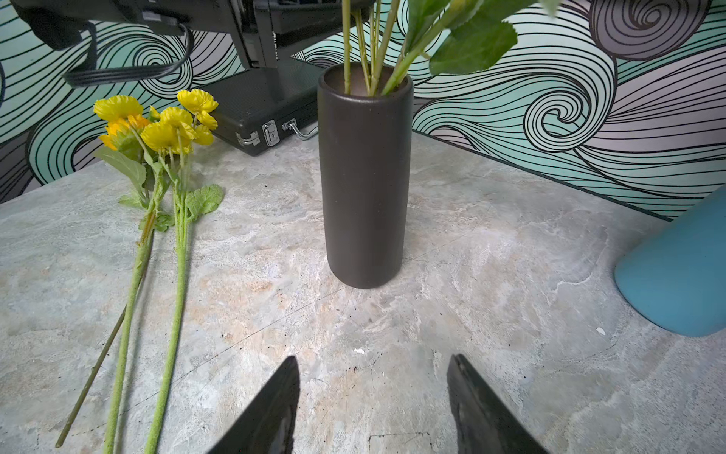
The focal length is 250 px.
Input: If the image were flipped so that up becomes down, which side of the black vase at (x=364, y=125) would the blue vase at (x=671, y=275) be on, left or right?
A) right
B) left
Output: A
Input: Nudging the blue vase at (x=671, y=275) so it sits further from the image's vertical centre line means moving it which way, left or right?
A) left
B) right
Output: B
